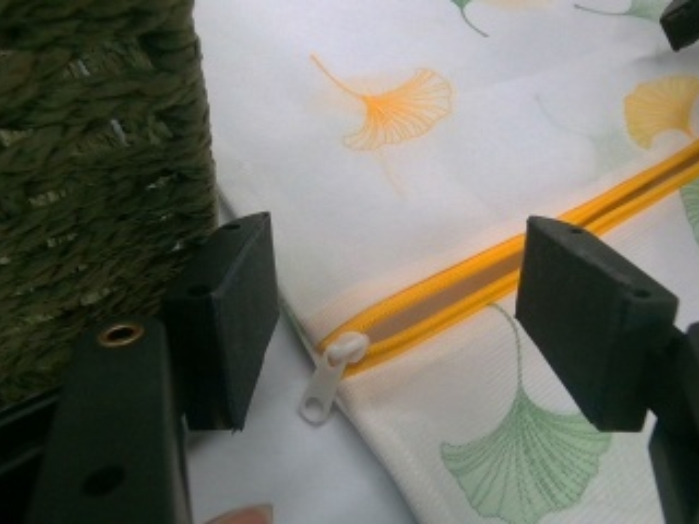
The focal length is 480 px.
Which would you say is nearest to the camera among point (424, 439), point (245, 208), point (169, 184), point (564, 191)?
point (169, 184)

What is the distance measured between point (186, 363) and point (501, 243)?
0.120m

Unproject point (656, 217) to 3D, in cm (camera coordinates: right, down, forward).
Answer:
(12.2, -1.8, 18.2)

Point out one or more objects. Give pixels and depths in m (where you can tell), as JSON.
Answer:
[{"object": "woven green basket", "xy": [44, 186], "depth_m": 0.073}, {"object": "orange zipper", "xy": [514, 256]}]

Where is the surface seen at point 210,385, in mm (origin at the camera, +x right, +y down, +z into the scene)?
(-22, 20, 76)

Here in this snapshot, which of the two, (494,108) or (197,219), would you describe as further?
(494,108)

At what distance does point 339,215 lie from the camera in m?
0.160

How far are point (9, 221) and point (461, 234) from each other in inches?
5.02

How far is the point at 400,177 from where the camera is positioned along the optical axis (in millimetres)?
172

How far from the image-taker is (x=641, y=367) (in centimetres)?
7.8

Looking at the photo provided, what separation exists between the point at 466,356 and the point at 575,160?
0.102 meters

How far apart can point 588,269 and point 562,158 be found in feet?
0.396

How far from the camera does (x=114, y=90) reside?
0.066m

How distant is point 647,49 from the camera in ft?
0.775

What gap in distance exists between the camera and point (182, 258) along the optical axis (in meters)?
0.100

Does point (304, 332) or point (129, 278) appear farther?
point (304, 332)

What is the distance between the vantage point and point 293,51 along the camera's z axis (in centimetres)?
19.6

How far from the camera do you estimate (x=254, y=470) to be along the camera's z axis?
12.0 cm
